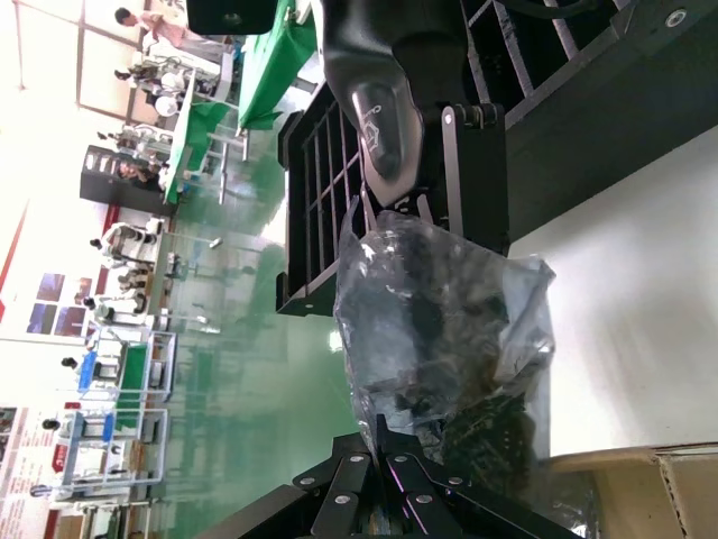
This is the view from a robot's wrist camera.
What's the distance from my viewpoint to the surface at column 622, row 193? No need to be exact. Answer: 0.4 m
What's the distance from my viewpoint to the surface at column 138, row 500? No need to be exact. Answer: 5.9 m
What's the distance from my viewpoint to the surface at column 258, row 299? No need to be exact. Answer: 3.9 m
What's the distance from my viewpoint to the surface at column 604, row 442? No need to be exact. Answer: 0.4 m
